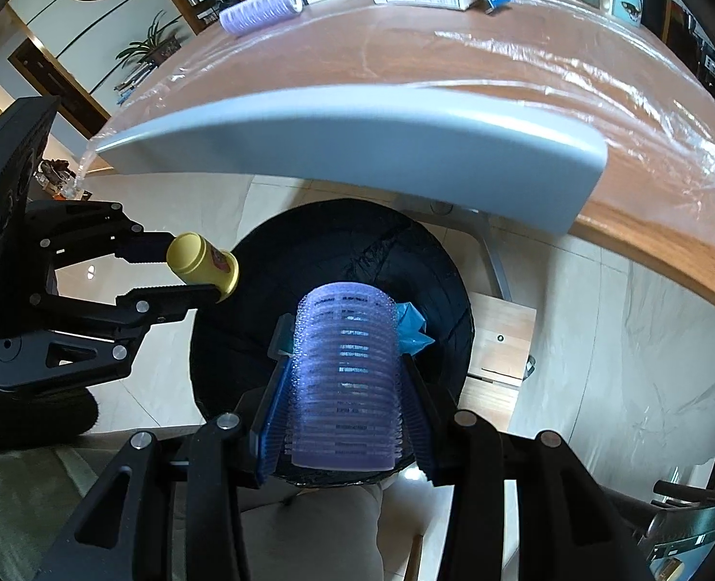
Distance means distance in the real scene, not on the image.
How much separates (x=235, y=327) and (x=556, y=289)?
36.34 inches

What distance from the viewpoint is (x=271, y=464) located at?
0.072 m

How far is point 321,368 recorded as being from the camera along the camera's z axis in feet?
0.328

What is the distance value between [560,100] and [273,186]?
118.7 cm

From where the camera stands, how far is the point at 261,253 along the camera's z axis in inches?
10.96

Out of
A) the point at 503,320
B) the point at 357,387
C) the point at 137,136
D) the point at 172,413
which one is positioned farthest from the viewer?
the point at 172,413

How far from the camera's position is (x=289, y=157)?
10.2cm

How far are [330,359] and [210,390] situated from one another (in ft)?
0.600

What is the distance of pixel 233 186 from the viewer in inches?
44.22

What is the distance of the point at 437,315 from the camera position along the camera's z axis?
0.272 m

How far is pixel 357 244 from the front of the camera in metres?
0.294

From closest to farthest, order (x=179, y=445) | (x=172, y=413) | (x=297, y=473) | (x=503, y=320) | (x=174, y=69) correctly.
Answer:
(x=179, y=445) < (x=297, y=473) < (x=174, y=69) < (x=503, y=320) < (x=172, y=413)

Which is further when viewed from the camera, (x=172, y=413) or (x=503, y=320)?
(x=172, y=413)

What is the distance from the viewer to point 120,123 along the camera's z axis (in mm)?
204

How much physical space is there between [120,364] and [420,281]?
0.808ft

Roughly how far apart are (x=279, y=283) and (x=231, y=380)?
0.114 m

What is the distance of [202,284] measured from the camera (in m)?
0.148

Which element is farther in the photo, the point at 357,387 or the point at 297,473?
the point at 297,473

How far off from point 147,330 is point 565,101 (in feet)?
0.693

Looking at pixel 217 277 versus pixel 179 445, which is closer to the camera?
pixel 179 445

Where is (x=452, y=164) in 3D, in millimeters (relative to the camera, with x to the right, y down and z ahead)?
(27, -36, 76)

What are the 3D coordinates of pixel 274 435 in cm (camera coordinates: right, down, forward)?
(-2.5, 4.3, 7.9)

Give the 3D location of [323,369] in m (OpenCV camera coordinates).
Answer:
(-0.012, 0.027, 0.099)
